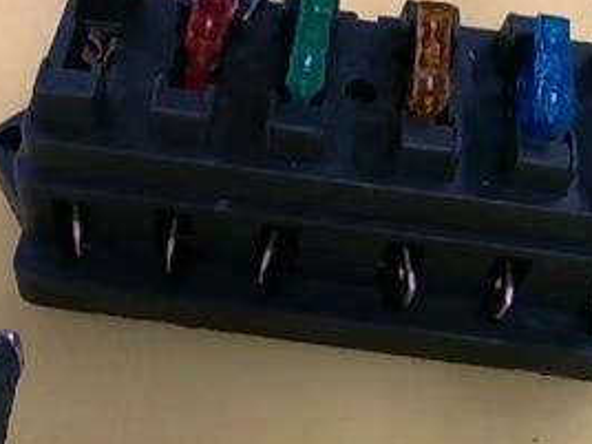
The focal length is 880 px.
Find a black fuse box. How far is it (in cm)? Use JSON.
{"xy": [228, 206], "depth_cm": 12.0}
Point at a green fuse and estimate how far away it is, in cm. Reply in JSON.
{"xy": [316, 1], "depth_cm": 12.2}
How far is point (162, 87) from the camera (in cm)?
11.6
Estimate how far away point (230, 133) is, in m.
0.12
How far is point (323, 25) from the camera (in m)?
0.12
